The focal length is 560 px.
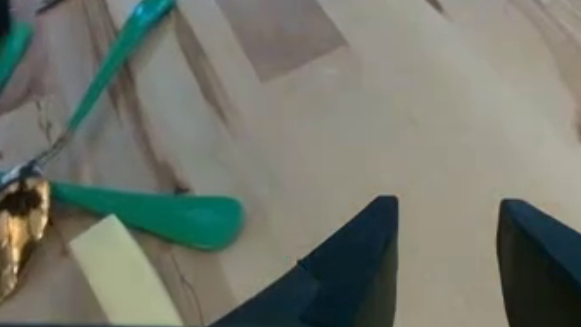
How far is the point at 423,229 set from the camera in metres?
0.20

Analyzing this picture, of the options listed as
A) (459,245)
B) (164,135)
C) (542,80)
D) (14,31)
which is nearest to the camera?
(459,245)

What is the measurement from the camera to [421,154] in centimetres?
21.5

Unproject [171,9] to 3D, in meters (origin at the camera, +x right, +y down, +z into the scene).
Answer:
(-0.061, -0.082, 0.309)

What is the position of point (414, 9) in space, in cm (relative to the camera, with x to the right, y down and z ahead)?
(6.0, -7.5, 26.2)

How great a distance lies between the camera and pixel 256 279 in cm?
20.5

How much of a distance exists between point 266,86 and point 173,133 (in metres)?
0.04

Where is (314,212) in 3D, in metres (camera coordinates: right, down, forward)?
(0.010, 0.018, 0.214)

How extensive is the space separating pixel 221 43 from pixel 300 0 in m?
0.05

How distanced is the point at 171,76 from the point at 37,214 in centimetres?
8.3

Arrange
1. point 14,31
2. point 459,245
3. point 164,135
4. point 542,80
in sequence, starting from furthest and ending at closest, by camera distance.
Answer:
point 14,31
point 164,135
point 542,80
point 459,245

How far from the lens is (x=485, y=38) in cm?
23.9

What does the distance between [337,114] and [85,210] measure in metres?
0.11

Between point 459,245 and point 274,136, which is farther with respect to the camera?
point 274,136

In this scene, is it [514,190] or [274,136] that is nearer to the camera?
[514,190]

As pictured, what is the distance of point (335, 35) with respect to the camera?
26.5 centimetres

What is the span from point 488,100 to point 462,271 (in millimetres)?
76

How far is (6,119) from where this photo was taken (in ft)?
0.95

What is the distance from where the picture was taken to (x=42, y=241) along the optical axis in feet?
0.79

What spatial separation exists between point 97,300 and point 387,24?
0.546ft

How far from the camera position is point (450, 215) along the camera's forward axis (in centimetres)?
19.6

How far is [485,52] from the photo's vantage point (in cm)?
23.5

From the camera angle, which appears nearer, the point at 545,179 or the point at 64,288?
the point at 545,179
